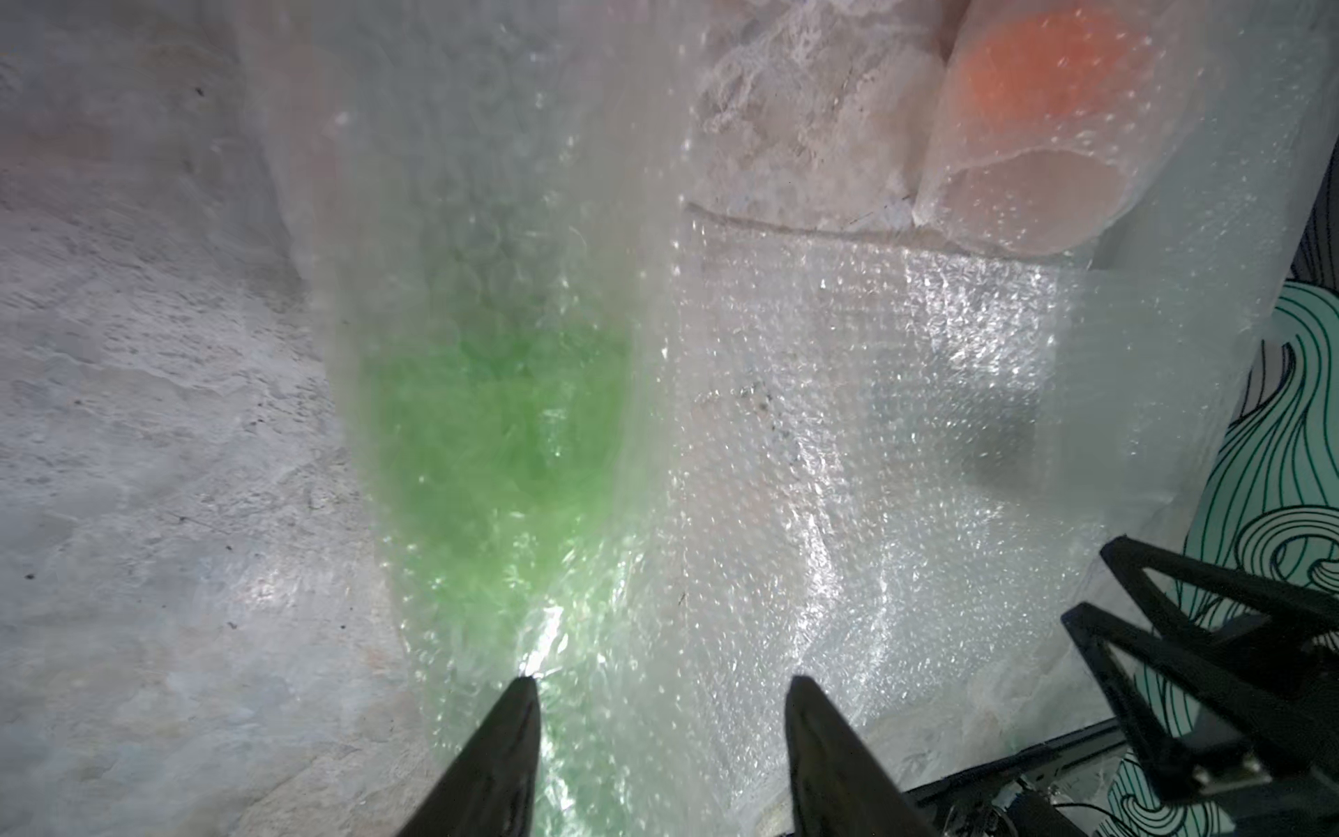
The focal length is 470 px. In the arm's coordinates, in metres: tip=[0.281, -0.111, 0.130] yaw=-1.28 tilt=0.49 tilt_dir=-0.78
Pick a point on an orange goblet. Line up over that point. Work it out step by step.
Orange goblet: at (1036, 88)
Spot straight below the gripper: (542, 488)
Gap right in the picture ≈ 0.189 m
Gap up in the picture ≈ 0.148 m
Picture right, in the arm's axes = (cos(yaw), sin(yaw)) = (cos(-1.28), sin(-1.28)) = (0.287, -0.958)
Picture up, in the arm's axes = (-sin(yaw), cos(yaw)) = (0.958, 0.287)
Move = gap right · picture right + gap up · picture up = 0.189 · (0.287, -0.958) + 0.148 · (0.958, 0.287) = (0.196, -0.139) m
New position = tip + move = (0.281, -0.111) + (0.196, -0.139) = (0.477, -0.250) m
Distance to move = √(0.196² + (-0.139)²) = 0.240 m
Already lined up (within 0.02 m)? 0.240 ≥ 0.02, so no
